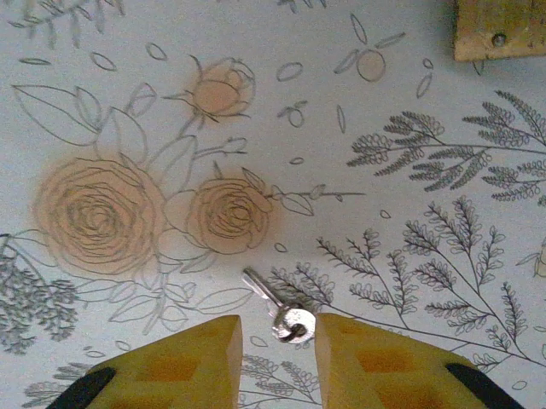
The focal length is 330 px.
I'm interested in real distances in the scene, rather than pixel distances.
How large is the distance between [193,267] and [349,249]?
54 millimetres

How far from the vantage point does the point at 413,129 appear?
0.109 metres

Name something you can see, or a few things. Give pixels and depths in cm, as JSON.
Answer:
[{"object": "key", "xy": [270, 300], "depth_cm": 11.8}]

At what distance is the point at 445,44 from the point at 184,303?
121 millimetres

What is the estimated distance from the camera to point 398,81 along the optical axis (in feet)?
0.346

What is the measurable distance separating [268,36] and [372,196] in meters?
0.061

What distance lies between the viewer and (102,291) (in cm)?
11.2

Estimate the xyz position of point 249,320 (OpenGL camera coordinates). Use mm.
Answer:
(-9, -42, -119)

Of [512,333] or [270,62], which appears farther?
[512,333]

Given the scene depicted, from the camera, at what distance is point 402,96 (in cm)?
10.7

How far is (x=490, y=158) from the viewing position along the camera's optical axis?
0.114 meters

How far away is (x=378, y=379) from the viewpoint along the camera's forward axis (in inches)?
2.39

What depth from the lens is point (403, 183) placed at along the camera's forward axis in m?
0.113

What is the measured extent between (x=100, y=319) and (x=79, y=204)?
0.041 meters

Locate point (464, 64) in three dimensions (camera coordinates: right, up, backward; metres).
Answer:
(0.061, 0.045, -0.106)

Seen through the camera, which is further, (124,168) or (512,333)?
(512,333)

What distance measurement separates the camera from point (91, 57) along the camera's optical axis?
9.6 cm
